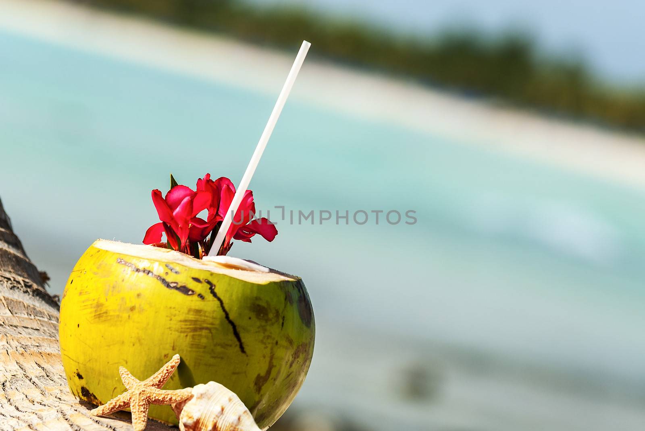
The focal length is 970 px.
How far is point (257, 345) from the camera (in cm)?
58.7
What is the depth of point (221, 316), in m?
0.577
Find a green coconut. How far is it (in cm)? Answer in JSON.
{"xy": [185, 324], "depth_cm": 57.3}
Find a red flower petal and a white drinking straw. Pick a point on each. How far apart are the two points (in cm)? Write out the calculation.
Red flower petal: pixel (256, 229), depth ≈ 64.4 cm
White drinking straw: pixel (259, 149), depth ≈ 62.3 cm
Gap in the image plane ≈ 5.2 cm
Depth gap = 64.4 - 62.3 = 2.1 cm
Straight-line distance = sqrt(gap in the image plane^2 + depth gap^2) = sqrt(5.2^2 + 2.1^2) = 5.6 cm
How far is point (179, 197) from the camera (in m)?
0.617
